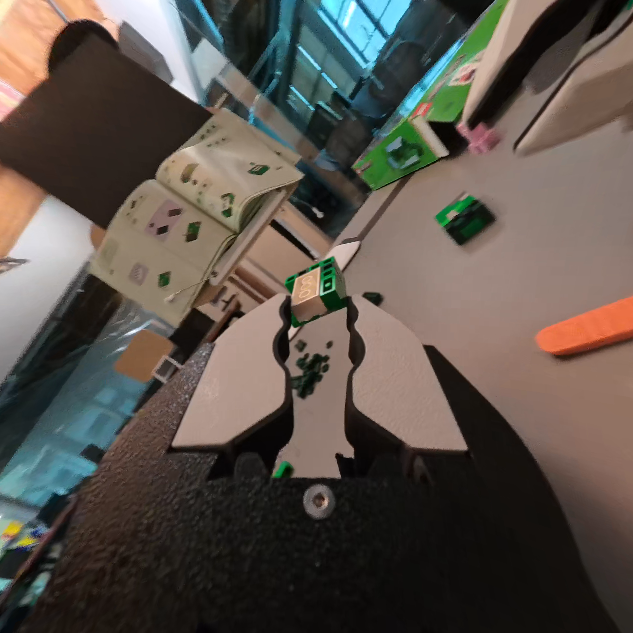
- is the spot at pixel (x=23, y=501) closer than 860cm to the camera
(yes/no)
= Yes.
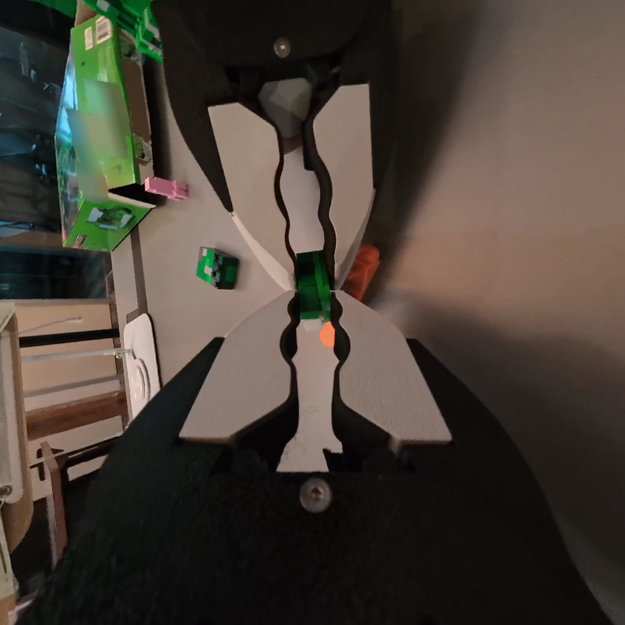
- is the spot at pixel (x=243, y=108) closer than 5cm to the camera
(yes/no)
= No.
